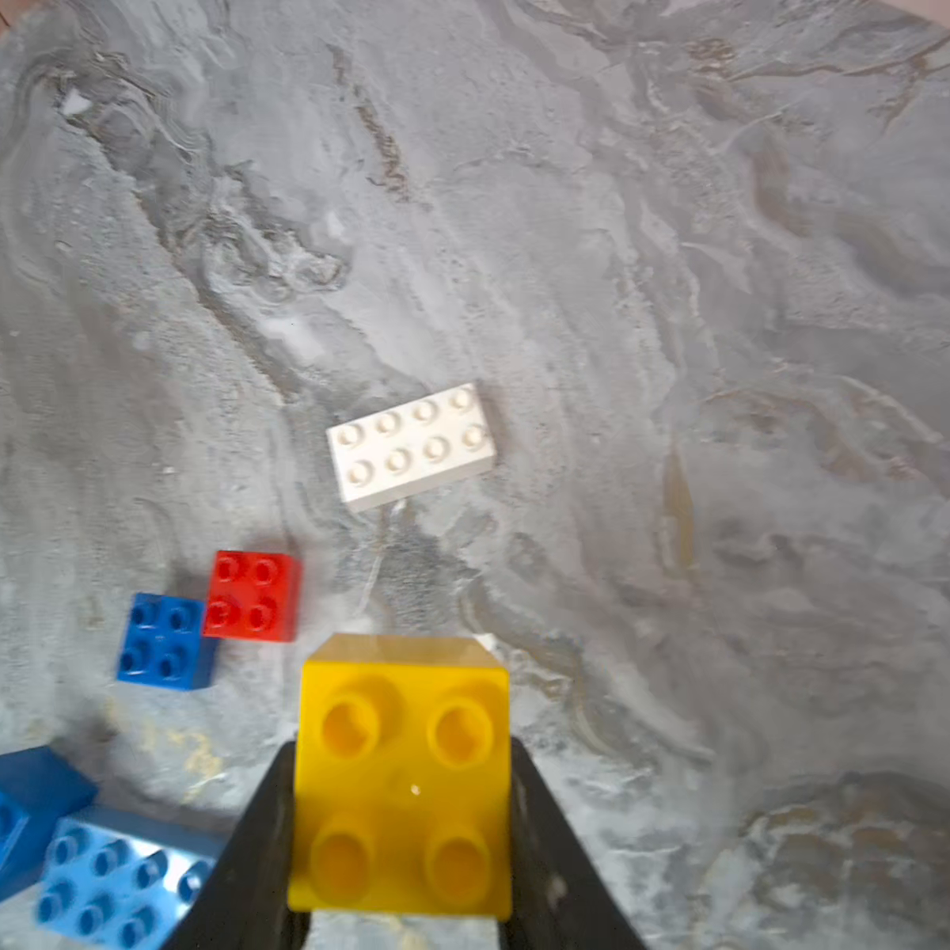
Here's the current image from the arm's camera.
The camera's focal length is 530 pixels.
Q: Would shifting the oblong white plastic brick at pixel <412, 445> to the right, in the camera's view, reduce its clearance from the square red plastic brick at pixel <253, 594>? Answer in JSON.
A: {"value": "no"}
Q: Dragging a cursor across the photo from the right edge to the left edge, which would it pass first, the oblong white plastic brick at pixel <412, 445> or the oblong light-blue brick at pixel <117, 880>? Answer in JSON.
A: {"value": "the oblong white plastic brick"}
